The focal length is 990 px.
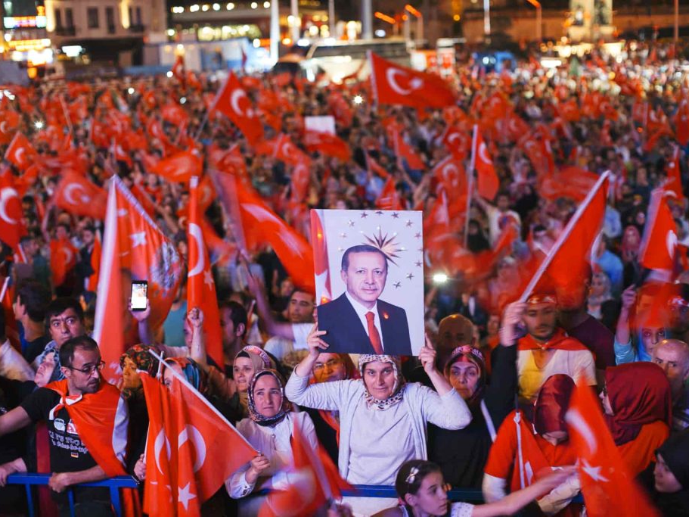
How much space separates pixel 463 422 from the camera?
3.78m

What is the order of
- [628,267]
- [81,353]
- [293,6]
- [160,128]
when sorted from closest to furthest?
1. [81,353]
2. [628,267]
3. [160,128]
4. [293,6]

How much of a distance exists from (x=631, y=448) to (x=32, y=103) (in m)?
24.2

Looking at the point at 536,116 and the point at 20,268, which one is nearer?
the point at 20,268

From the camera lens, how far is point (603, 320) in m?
5.87

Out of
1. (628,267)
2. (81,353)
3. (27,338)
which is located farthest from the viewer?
(628,267)

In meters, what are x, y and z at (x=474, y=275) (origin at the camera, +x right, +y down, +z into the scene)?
(0.98, 0.12, 7.39)

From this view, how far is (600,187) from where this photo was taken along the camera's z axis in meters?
4.89

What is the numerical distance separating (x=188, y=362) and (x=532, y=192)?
7.68 meters

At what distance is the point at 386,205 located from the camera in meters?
8.32

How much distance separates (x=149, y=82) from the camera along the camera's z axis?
37.8 m

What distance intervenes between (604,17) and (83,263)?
2946 cm

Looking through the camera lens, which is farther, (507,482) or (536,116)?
(536,116)

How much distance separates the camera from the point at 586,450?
3.34m

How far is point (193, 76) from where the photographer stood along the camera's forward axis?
113 ft

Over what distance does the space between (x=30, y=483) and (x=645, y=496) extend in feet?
8.02

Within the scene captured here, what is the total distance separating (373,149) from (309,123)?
147cm

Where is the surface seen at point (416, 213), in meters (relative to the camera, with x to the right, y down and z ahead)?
(0.26, -0.16, 3.62)

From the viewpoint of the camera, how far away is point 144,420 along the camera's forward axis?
4.23m

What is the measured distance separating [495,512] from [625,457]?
510 millimetres

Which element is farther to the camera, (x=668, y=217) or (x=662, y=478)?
(x=668, y=217)

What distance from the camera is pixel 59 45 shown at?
59.0 m

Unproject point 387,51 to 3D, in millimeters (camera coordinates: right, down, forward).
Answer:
(1941, -9328, 44318)
